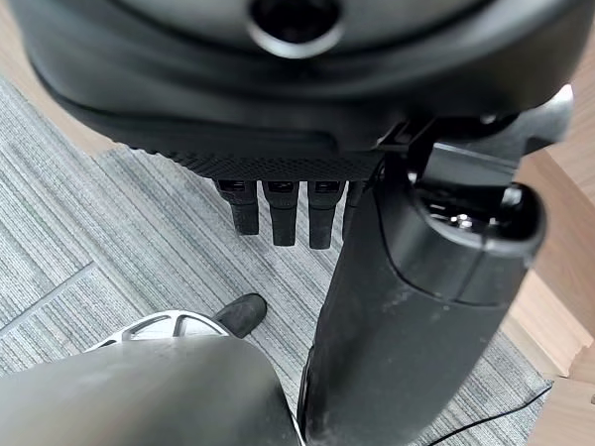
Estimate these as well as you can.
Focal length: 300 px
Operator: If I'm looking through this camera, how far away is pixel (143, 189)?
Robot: 60.5 cm
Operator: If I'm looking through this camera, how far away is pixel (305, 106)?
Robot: 5.1 cm
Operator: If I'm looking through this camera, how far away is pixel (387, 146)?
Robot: 6.2 cm
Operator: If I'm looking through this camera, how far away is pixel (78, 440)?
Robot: 6.4 cm
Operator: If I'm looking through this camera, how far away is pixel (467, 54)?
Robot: 4.2 cm
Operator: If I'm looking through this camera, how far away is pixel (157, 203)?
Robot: 60.1 cm
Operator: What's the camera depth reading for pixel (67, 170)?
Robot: 60.4 cm
